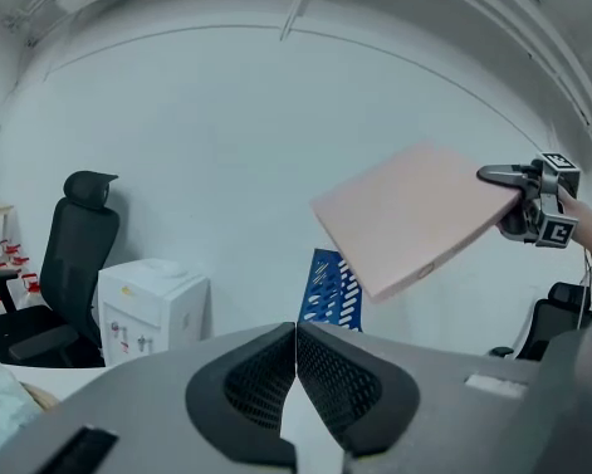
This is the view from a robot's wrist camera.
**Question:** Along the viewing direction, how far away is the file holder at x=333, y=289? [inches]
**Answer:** approx. 19 inches

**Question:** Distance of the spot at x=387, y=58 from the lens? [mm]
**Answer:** approx. 734 millimeters

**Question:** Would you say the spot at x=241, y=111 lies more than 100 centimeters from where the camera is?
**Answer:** no

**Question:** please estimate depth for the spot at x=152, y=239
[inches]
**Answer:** approx. 30 inches

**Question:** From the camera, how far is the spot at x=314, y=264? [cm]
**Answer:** approx. 49 centimeters

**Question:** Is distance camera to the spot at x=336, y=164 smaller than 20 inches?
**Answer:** no

